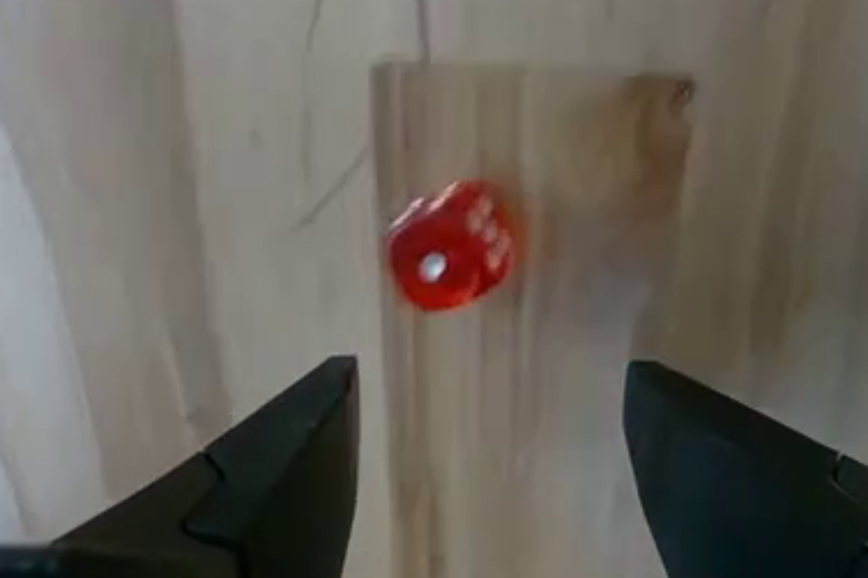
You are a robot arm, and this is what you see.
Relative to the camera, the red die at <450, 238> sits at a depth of 10 cm.
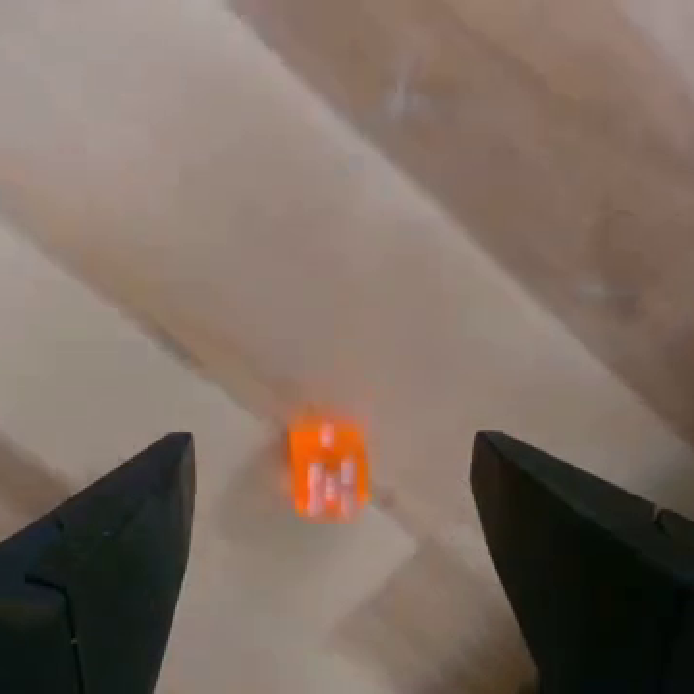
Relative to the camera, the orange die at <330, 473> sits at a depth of 13 cm.
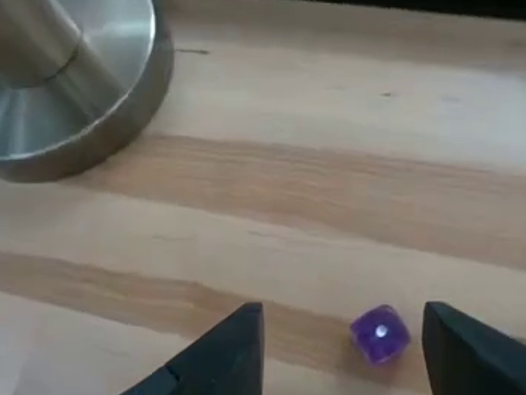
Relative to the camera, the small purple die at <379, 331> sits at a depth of 14 cm.
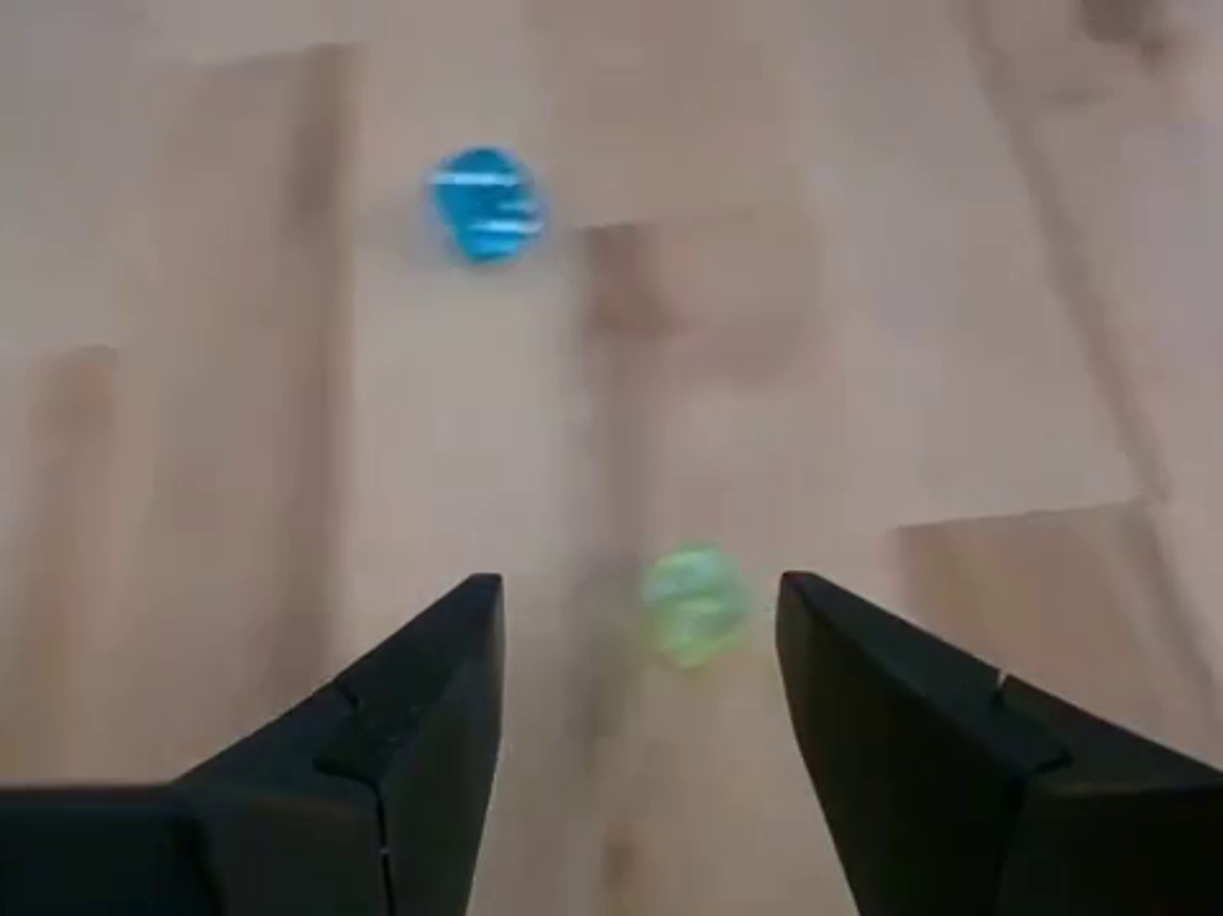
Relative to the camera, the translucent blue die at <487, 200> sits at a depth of 14 cm.
